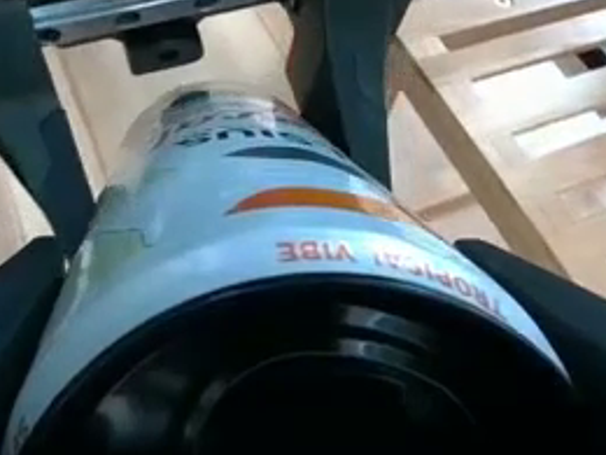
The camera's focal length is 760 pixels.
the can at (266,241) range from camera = 7.1 centimetres
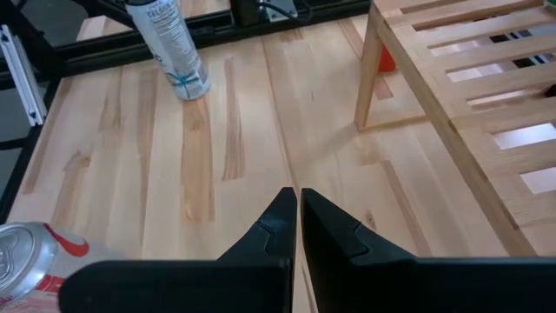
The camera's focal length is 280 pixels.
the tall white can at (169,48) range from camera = 35.9 centimetres
